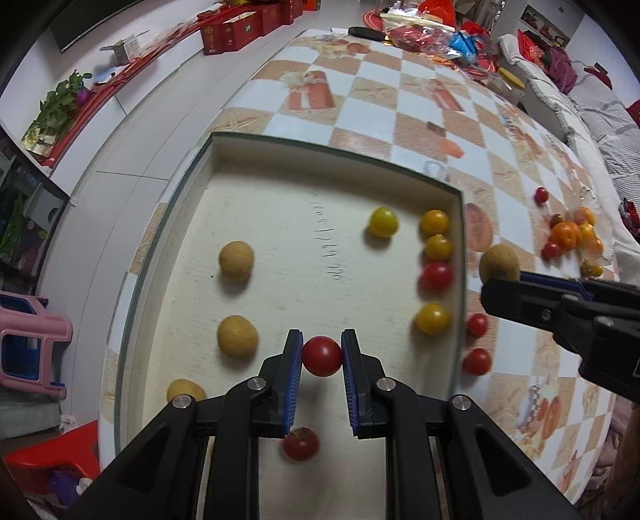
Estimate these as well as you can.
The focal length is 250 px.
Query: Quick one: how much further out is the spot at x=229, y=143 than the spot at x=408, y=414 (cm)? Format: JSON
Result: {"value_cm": 10.5}
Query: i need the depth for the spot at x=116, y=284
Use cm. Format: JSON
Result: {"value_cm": 67.5}
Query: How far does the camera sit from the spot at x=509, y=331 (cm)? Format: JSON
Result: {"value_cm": 17.3}
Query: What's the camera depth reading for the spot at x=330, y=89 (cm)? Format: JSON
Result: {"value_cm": 23.8}
